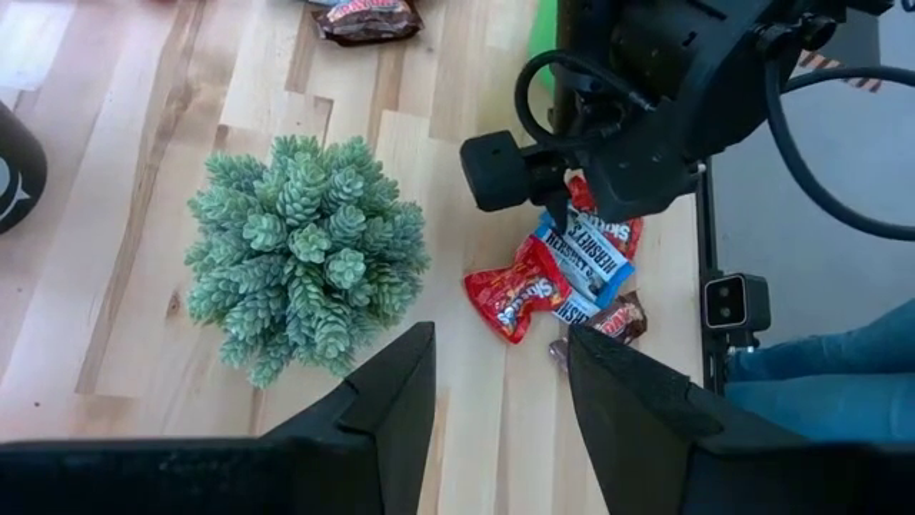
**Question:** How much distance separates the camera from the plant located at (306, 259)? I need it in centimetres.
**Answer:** 24.0 cm

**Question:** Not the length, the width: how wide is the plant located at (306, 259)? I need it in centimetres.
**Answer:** 13.4 cm

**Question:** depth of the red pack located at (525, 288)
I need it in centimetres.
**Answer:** 37.8 cm

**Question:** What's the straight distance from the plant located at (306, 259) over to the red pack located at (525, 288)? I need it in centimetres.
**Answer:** 19.2 cm

